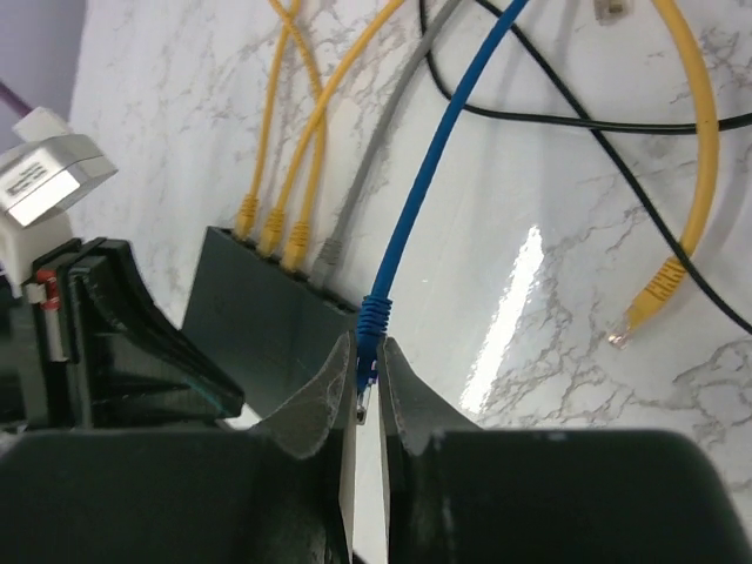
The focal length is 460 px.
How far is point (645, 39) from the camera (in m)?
0.20
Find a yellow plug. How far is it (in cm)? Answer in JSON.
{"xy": [270, 240], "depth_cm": 32.3}
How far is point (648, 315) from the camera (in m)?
0.18
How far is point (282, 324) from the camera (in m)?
0.30
